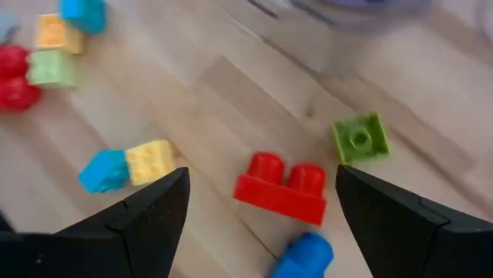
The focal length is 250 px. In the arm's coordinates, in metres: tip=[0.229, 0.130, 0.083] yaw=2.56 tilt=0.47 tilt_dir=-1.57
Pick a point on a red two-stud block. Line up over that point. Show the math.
Red two-stud block: pixel (281, 188)
Spot straight below the gripper: (290, 164)
Error right in the picture ≈ -0.003 m
Error up in the picture ≈ -0.014 m
Picture right, in the arm's axes = (cos(yaw), sin(yaw)) = (cos(2.56), sin(2.56)) = (-0.836, 0.549)
Picture up, in the arm's axes = (-sin(yaw), cos(yaw)) = (-0.549, -0.836)
Move = error right × picture right + error up × picture up = -0.003 × (-0.836, 0.549) + (-0.014) × (-0.549, -0.836) = (0.010, 0.010) m
New position = tip + move = (0.229, 0.130) + (0.010, 0.010) = (0.239, 0.140) m
Length of the move = √(0.010² + 0.010²) = 0.014 m
Lined up before moving (within 0.02 m)? 0.014 < 0.02, so yes
